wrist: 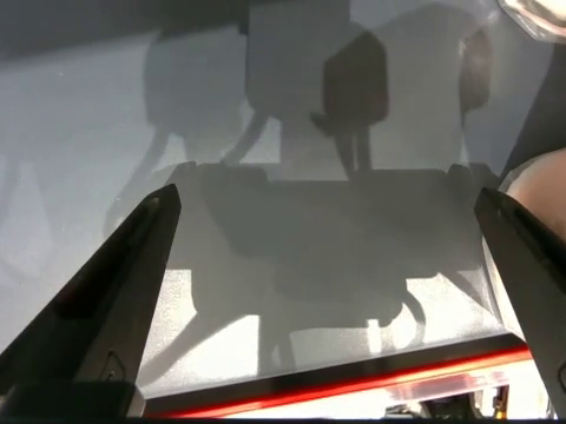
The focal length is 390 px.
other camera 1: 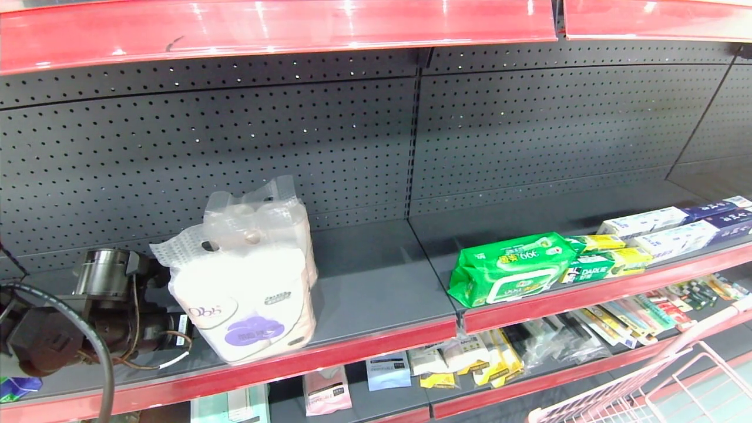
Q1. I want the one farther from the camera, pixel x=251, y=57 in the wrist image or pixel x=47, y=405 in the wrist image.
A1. Pixel x=251, y=57 in the wrist image

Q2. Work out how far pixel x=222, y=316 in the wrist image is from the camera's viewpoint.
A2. 14.8 cm

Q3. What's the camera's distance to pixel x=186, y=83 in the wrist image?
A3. 14.2 cm

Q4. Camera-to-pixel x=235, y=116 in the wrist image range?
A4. 14.3 cm

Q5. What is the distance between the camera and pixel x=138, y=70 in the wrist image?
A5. 14.2 cm

